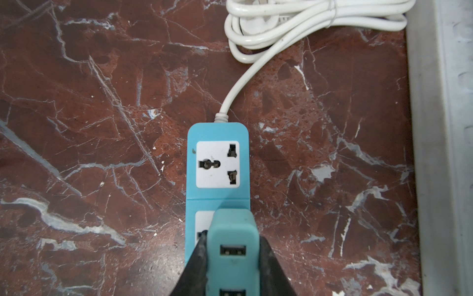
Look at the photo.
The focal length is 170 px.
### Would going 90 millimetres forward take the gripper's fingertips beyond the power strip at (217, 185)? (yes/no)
yes

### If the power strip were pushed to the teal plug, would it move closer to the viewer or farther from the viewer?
closer

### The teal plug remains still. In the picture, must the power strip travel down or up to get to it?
down

